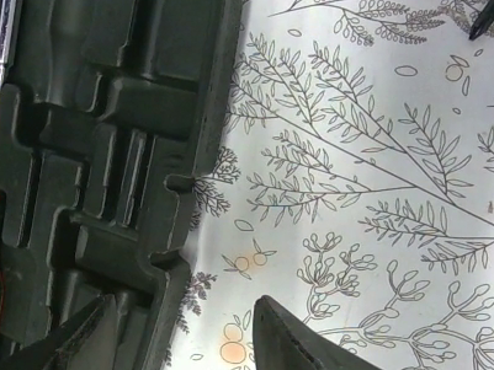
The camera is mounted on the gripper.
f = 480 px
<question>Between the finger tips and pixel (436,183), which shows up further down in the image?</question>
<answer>the finger tips</answer>
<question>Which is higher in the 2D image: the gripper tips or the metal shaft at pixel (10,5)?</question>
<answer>the metal shaft at pixel (10,5)</answer>
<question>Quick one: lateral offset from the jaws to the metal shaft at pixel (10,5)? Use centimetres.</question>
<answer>8.4 cm left</answer>
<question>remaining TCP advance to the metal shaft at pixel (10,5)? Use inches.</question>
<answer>6.1 in</answer>
